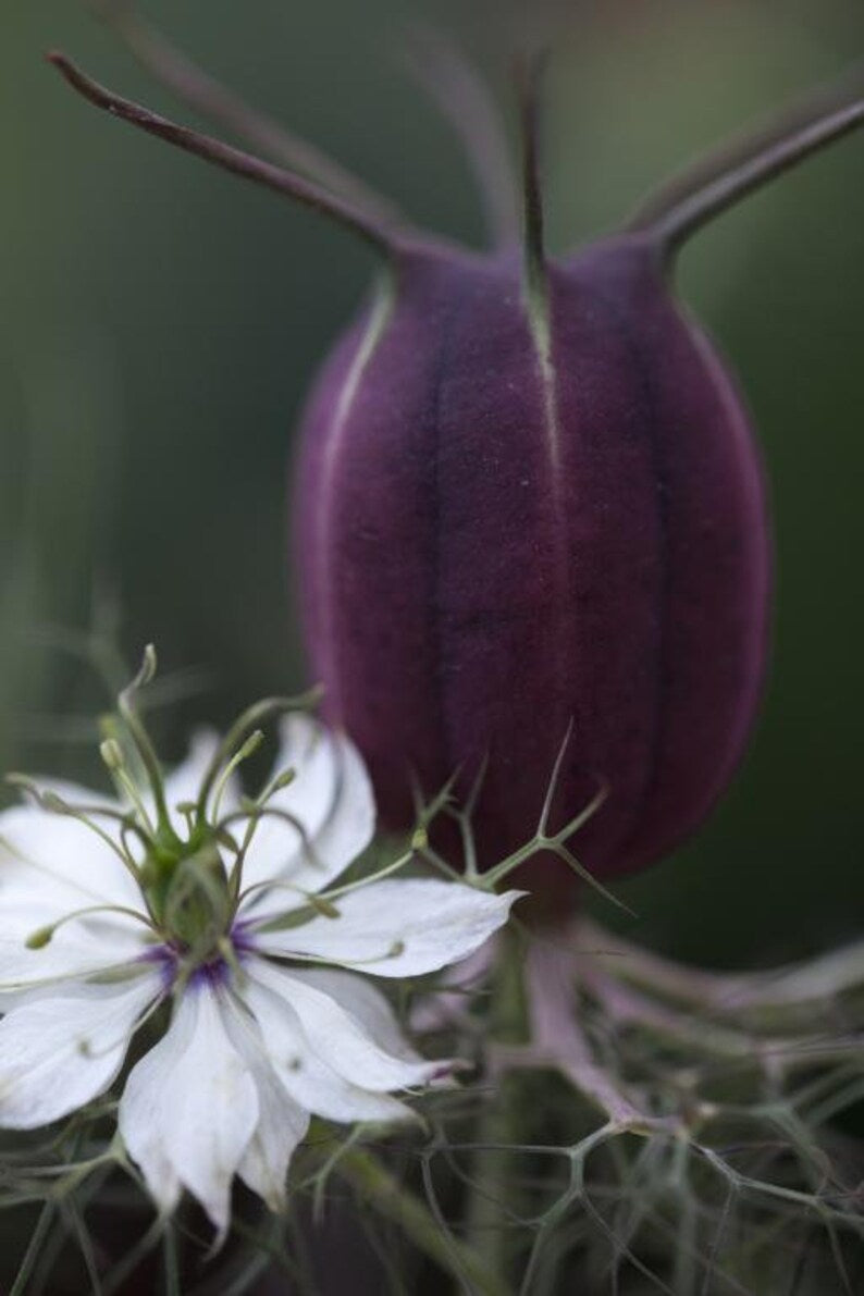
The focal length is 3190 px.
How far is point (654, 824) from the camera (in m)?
0.138
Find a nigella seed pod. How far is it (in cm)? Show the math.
Position in the image: (539, 547)
Endpoints: (482, 262), (601, 874)
Size in pixels = √((601 - 482)² + (874 - 262)²) = 623 px
Real size ≈ 2.6 cm
Depth = focal length · real size / size in pixels = 3190 · 2.6 / 623 = 13.3 cm
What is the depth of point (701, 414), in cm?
13.3
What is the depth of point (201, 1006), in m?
0.128
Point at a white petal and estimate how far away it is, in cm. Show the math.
Position in the image: (396, 927)
Endpoints: (257, 945), (523, 893)
Size in pixels = √((523 - 257)² + (945 - 893)²) = 271 px
Real size ≈ 1.1 cm
Depth = focal length · real size / size in pixels = 3190 · 1.1 / 271 = 12.9 cm
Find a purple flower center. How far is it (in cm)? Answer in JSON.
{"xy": [204, 970], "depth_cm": 13.0}
